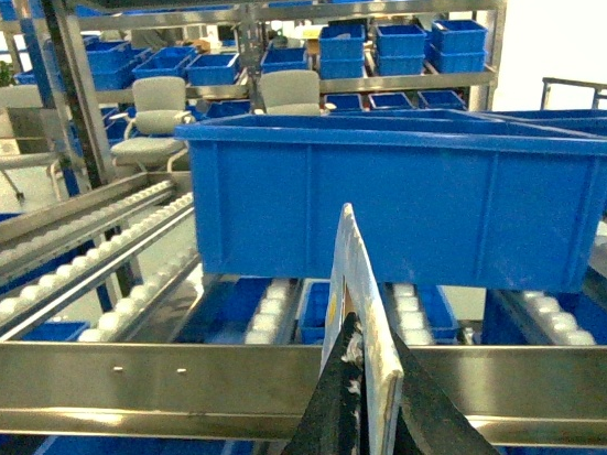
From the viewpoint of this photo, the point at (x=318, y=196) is 49.2 cm away.
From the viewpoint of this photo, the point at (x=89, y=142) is 108.8 cm away.
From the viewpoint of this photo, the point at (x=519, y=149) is 43.6 cm away.
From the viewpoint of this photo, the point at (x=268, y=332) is 45.7 cm away.
